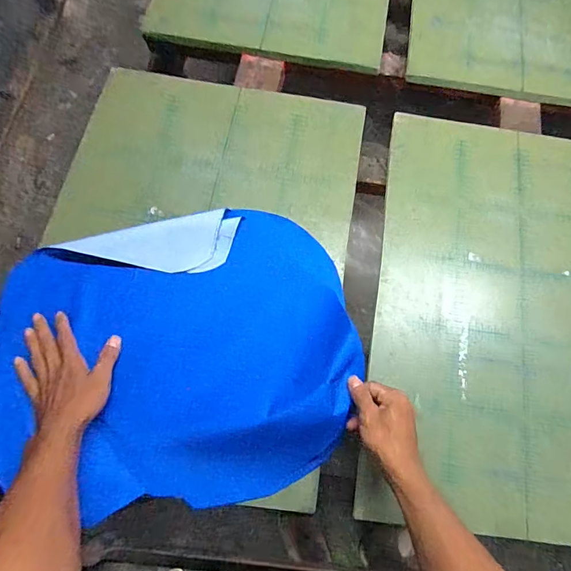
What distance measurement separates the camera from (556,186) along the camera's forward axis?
2.229ft

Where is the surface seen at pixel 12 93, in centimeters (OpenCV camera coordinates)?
(-100.1, -71.8, 177.4)

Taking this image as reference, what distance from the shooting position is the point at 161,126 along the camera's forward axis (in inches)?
29.26

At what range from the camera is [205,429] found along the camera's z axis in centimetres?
58.5

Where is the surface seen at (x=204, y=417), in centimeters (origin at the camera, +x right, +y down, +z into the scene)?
(-10.4, 17.5, 59.2)

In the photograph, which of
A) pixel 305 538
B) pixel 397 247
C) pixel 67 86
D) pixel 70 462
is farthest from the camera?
pixel 67 86

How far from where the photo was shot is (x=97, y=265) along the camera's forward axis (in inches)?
25.72

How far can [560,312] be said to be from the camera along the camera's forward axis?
60.1 centimetres

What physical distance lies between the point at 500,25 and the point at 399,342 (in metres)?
0.69

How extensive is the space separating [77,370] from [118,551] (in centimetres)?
21.3

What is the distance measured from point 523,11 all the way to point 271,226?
2.308 feet

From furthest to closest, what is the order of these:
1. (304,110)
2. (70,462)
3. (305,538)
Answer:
1. (304,110)
2. (305,538)
3. (70,462)

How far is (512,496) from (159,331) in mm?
532

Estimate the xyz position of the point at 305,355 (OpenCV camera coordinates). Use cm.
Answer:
(3.0, 9.9, 60.5)

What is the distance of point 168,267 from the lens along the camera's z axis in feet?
2.16

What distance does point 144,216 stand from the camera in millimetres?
697

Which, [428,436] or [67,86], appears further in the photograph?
[67,86]

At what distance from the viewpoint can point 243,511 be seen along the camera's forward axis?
1.818ft

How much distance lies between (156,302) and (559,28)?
904mm

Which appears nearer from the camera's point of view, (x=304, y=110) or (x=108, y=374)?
(x=108, y=374)

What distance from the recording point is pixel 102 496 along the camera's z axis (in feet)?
1.74

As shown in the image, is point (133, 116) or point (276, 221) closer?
point (276, 221)

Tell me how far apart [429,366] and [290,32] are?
66.7 cm
